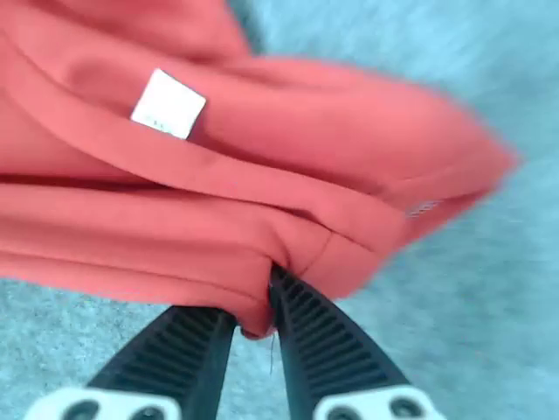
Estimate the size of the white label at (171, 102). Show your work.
Real size ≈ 1.6 cm
Opposite edges: (158, 129), (181, 83)
Apparent size = √((181 - 158)² + (129 - 83)²) = 51 px
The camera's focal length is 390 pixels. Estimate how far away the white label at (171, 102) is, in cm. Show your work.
Depth = focal length × real size / apparent size = 390 × 1.6 / 51 = 12.2 cm
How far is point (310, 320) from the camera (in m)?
0.102
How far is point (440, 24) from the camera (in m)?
0.137
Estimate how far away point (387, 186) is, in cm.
14.1
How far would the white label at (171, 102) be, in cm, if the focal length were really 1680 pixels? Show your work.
Depth = focal length × real size / apparent size = 1680 × 1.6 / 51 = 52.7 cm
